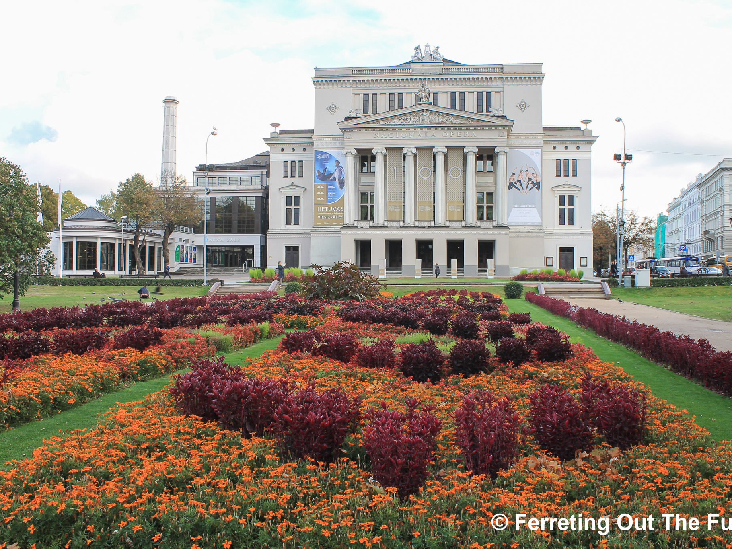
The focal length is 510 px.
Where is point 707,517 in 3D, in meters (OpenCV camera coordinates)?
(2.63, 1.88, 4.03)

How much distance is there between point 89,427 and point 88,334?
16.9 feet

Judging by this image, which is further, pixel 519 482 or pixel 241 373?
pixel 241 373

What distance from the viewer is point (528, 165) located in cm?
5329

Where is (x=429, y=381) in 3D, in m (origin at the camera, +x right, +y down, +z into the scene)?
(1.10, 1.85, 8.86)

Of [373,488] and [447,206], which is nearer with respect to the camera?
[373,488]

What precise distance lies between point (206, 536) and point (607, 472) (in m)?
3.66

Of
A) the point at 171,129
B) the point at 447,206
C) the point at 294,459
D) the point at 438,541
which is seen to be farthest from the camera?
the point at 171,129

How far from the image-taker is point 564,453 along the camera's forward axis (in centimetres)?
557

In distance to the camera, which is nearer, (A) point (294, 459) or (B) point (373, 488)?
(B) point (373, 488)

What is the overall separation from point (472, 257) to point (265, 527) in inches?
1908

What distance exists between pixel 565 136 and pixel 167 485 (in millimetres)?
58869

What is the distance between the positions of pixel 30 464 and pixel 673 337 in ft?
39.0

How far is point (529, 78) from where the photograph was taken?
55.7 meters

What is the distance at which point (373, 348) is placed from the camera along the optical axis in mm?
10237

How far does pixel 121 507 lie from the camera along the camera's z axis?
410 cm

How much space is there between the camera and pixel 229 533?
12.6 feet

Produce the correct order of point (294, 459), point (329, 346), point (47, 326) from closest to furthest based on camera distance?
point (294, 459), point (329, 346), point (47, 326)

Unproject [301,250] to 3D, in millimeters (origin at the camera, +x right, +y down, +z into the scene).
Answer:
(-7401, -2751, 57820)

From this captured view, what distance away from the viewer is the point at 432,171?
53.5 metres

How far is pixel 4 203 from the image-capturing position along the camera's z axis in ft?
73.0

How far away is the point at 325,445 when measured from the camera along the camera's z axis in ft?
17.4

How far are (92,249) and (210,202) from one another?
17021 millimetres
